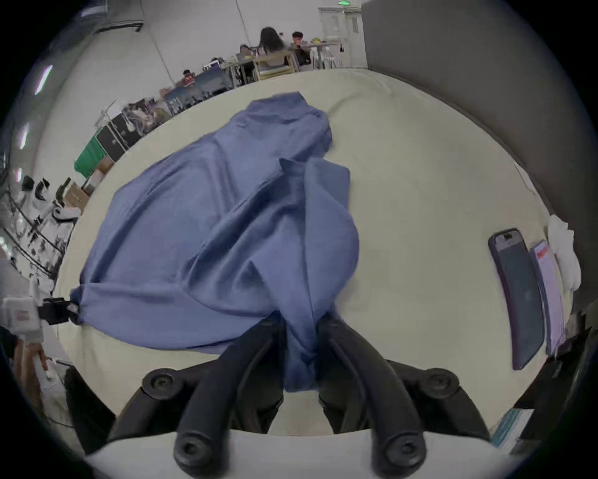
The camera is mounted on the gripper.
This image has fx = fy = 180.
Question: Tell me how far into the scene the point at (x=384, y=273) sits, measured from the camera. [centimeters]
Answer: 13.8

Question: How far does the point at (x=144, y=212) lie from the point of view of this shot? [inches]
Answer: 9.6

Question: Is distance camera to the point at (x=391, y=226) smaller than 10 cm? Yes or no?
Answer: no

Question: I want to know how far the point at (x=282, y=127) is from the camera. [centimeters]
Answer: 27.8

